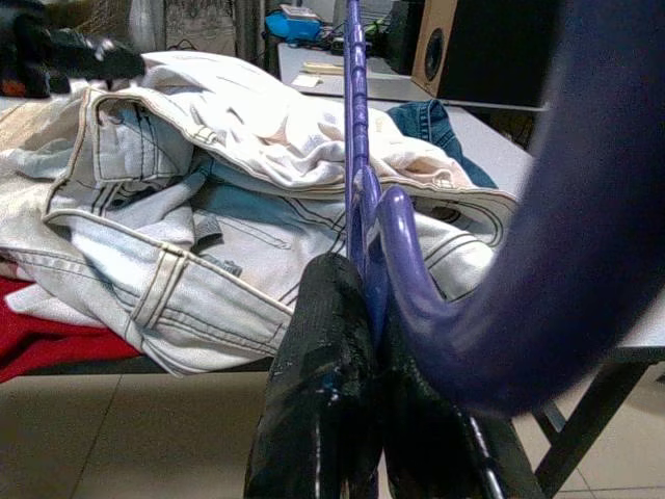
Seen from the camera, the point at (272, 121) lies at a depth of 0.303 m.
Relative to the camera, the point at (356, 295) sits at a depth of 0.074 m.
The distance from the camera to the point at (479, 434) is 0.061 m.
